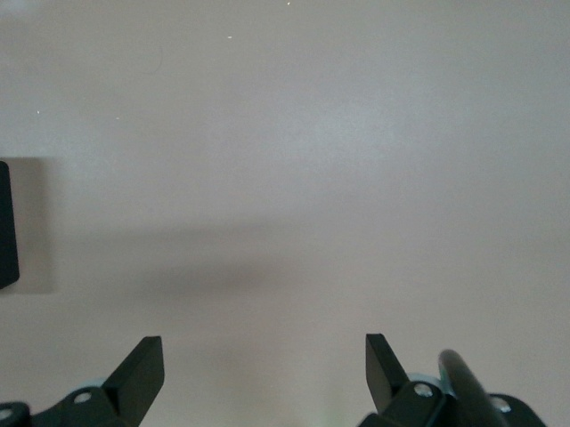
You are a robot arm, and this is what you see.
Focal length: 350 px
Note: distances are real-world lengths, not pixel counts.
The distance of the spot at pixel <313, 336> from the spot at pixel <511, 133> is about 51 cm.
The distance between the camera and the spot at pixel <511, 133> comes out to 60 cm.
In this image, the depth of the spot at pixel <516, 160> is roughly 61 cm.
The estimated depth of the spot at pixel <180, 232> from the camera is 63 cm.
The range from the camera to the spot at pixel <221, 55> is 59 cm.
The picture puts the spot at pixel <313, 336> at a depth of 65 cm.
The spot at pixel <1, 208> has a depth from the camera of 60 cm.
